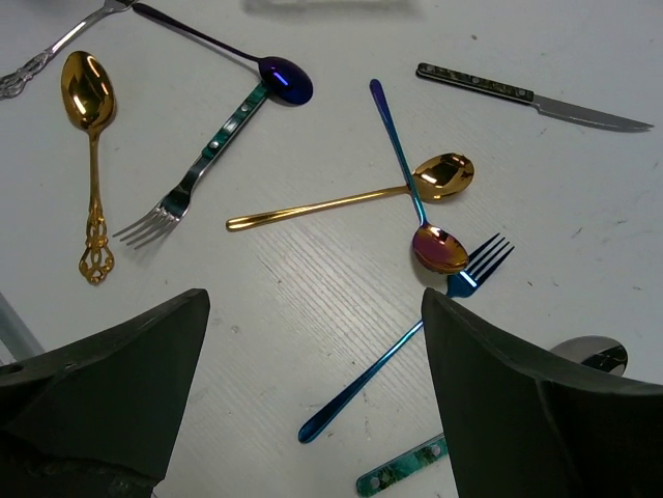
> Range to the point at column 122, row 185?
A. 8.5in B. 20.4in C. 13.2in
C.
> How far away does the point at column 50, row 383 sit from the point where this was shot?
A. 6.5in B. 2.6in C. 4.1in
B.
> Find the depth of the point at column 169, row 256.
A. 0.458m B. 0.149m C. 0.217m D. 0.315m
D.
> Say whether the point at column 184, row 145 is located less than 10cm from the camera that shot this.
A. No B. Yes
A.
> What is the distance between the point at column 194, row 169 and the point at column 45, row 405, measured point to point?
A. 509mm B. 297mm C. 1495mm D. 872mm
B.
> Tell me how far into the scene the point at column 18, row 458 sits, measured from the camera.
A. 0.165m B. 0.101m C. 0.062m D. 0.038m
C.
